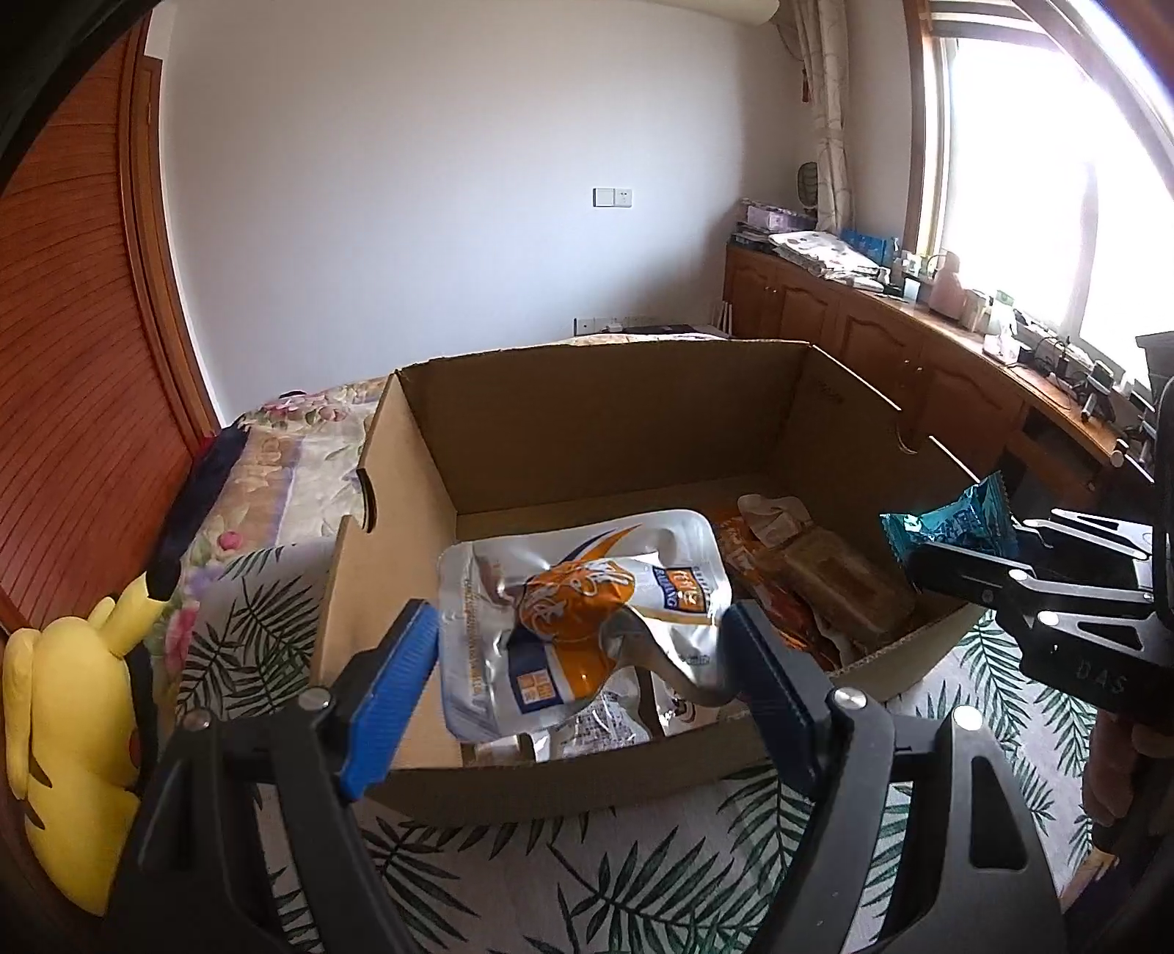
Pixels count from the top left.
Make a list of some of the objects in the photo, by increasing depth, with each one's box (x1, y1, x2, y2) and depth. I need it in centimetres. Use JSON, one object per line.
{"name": "silver snack packet", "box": [439, 510, 734, 742], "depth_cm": 10.6}
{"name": "silver snack packet", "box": [546, 667, 650, 760], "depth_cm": 19.6}
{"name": "brown packaged bread", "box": [757, 526, 914, 652], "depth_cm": 23.1}
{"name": "brown cardboard box", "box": [312, 339, 977, 825], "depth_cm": 31.0}
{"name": "wooden cabinet", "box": [831, 293, 925, 409], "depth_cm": 121.8}
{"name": "stack of papers", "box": [770, 231, 879, 279], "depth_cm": 136.4}
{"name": "wooden cabinet", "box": [777, 263, 836, 344], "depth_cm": 151.0}
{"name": "wooden cabinet", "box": [725, 250, 778, 338], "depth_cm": 182.3}

